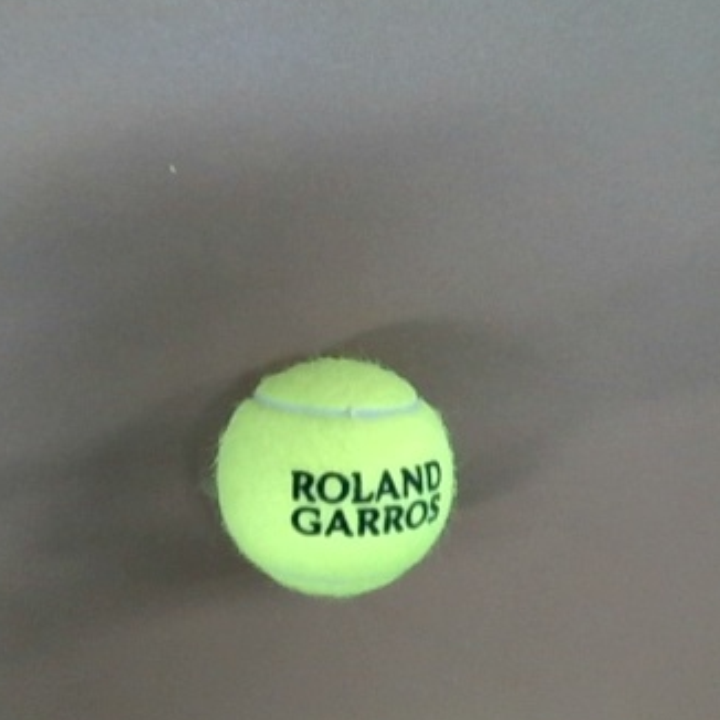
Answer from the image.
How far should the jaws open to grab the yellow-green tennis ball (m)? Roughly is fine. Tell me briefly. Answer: Probably around 0.07 m.
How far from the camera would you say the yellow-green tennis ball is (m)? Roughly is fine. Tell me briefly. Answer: It's about 0.22 m away.
